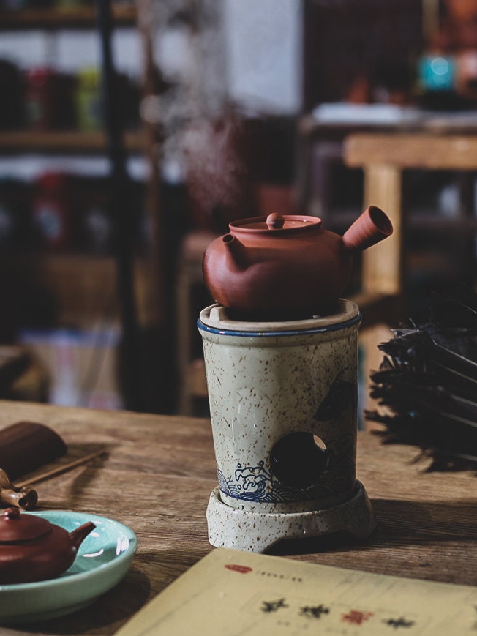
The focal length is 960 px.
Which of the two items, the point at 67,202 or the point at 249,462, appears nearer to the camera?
the point at 249,462

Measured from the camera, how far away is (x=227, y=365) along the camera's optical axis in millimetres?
837

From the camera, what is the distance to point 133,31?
12.8 ft

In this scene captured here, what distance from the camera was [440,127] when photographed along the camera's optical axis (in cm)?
318

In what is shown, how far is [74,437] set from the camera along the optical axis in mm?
1195

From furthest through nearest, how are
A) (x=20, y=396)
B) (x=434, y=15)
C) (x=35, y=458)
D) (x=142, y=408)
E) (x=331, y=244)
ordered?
1. (x=434, y=15)
2. (x=20, y=396)
3. (x=142, y=408)
4. (x=35, y=458)
5. (x=331, y=244)

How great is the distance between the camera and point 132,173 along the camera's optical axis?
4.08 m

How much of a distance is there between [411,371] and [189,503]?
29cm

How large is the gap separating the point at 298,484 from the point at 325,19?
2909 mm

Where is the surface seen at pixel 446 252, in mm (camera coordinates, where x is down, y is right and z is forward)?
(-247, 782, 3613)

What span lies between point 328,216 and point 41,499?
8.53 ft

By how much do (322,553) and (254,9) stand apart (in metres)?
3.40

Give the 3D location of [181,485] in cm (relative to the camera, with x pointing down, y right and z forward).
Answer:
(18, -6, 103)

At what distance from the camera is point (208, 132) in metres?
3.57

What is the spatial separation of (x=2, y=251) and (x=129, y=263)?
2.19 m

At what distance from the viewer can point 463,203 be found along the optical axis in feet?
11.4

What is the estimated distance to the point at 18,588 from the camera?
0.69 meters

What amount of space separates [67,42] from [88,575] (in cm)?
364

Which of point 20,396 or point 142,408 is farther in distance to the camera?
point 20,396

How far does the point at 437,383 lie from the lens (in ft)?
2.67

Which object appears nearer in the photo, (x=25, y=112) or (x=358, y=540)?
(x=358, y=540)

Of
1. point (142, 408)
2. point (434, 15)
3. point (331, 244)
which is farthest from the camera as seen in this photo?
point (434, 15)

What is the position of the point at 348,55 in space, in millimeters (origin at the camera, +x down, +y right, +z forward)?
(-952, 399, 3489)
